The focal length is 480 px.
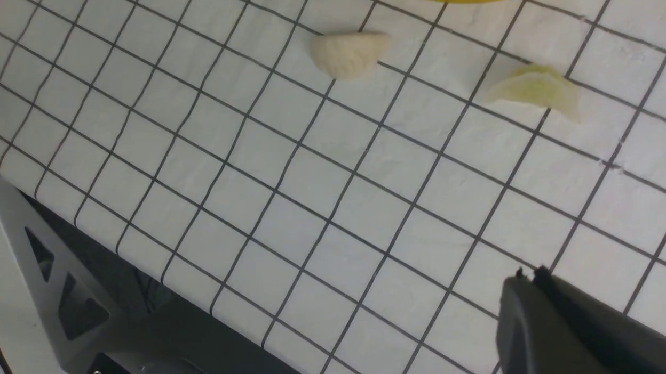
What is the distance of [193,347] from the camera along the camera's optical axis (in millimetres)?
590

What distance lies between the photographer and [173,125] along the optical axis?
39.9 centimetres

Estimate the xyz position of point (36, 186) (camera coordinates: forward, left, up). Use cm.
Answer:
(43.0, 25.9, 0.1)

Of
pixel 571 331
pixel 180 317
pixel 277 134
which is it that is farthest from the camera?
pixel 180 317

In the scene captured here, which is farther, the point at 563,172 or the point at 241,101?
the point at 241,101

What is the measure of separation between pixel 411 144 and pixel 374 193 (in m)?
0.044

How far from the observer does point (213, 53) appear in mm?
396

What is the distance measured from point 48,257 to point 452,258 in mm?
459

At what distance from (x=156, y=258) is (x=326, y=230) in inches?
5.61

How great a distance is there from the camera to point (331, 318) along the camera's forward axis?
0.344 metres

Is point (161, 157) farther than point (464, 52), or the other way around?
point (161, 157)

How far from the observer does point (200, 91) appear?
395mm

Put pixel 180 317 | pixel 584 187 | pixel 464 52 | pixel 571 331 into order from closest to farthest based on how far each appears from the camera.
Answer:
1. pixel 571 331
2. pixel 584 187
3. pixel 464 52
4. pixel 180 317

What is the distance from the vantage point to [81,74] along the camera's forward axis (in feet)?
1.417

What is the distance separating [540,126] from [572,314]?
0.257 m

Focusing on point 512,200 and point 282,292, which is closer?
point 512,200

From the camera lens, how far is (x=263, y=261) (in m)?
0.362

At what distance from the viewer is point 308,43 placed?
37.5 centimetres

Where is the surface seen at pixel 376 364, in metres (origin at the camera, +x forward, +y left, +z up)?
(0.332, -0.030, -0.123)

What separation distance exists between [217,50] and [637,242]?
1.088 feet

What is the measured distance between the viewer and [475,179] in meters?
0.329

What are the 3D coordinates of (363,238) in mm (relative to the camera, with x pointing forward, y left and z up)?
(345, -22, -37)

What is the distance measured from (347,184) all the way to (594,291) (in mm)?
175
